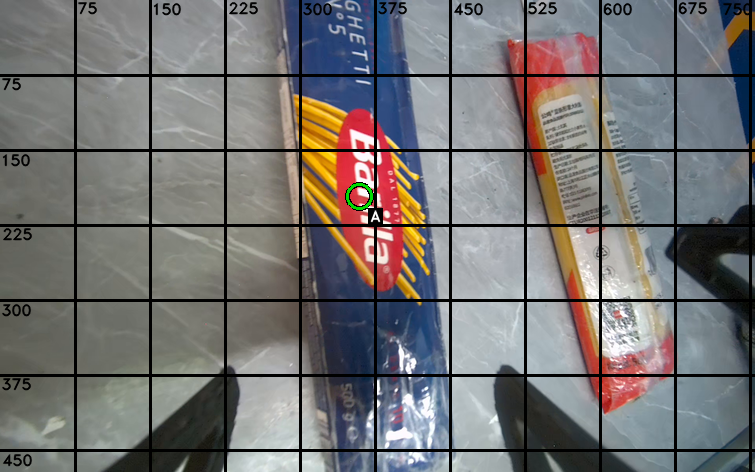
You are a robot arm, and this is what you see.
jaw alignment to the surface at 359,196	0.3 cm left and 4.5 cm up
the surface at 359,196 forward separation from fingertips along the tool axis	5.9 cm
